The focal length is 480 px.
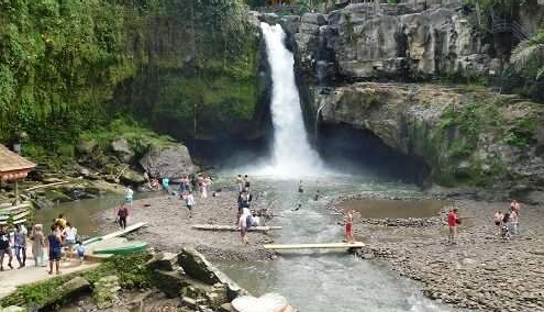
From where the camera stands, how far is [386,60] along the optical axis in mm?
39812

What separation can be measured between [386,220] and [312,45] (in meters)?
22.7

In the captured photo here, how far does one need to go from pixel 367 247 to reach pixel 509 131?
48.8ft

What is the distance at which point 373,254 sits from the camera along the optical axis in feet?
59.5

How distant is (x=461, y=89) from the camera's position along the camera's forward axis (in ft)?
113

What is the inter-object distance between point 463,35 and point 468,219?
17.3 m

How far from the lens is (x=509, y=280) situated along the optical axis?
1493 centimetres

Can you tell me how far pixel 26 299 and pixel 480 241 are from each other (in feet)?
54.0

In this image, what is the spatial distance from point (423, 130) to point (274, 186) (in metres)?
11.0

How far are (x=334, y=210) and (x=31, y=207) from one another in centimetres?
1556

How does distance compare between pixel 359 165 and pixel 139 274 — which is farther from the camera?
pixel 359 165

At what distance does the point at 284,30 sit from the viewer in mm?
44893

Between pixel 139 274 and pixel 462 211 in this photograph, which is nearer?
pixel 139 274

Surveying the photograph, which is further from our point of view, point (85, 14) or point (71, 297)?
point (85, 14)

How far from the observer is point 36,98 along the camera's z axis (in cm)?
3007

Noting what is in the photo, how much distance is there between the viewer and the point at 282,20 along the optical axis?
45.3 metres

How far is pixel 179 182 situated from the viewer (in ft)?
115

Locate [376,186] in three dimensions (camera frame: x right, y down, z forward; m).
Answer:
(7.50, 2.16, 34.51)

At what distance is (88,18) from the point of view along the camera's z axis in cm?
3244

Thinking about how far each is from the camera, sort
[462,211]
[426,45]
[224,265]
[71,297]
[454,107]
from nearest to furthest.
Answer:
[71,297], [224,265], [462,211], [454,107], [426,45]

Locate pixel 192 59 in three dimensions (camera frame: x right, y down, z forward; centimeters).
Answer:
(-662, -805, 3968)

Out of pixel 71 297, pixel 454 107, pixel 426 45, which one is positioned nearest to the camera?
pixel 71 297

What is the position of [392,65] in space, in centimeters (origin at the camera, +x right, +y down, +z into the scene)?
(1003, -754, 3974)
